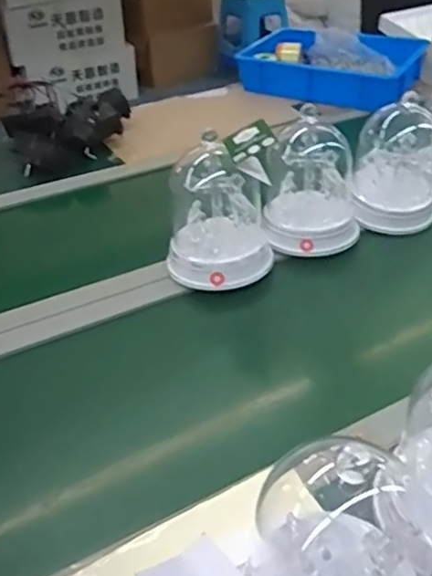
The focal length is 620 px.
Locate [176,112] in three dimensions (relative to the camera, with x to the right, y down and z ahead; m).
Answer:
(-0.097, -0.436, 1.484)

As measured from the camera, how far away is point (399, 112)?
3.032 ft

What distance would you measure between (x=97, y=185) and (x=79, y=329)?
43.5cm

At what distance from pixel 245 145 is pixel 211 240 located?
0.492 ft

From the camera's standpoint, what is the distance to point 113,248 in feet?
4.203

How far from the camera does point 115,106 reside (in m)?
1.282

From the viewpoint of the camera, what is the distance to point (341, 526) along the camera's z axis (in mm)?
515

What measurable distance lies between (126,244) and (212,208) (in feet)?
1.352

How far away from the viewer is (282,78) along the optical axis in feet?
4.755

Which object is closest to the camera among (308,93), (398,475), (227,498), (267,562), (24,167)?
(398,475)

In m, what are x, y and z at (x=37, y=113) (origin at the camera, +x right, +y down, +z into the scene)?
(-0.348, -0.343, 1.175)

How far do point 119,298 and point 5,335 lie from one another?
0.155 metres

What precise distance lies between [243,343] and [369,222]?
297 mm

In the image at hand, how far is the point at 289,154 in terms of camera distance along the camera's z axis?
0.930 m

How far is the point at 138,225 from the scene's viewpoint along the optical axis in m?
1.268

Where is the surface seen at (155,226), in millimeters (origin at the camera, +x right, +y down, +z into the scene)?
(-126, -132, 1281)

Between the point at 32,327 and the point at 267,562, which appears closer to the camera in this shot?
the point at 267,562

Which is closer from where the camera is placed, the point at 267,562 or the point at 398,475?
the point at 398,475

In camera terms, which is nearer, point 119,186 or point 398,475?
point 398,475

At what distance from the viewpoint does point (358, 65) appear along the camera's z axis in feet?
5.096

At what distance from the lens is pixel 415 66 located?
4.828 feet

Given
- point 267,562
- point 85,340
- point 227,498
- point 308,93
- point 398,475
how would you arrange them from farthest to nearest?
1. point 308,93
2. point 85,340
3. point 227,498
4. point 267,562
5. point 398,475

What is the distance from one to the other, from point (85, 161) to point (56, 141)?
3.64 inches
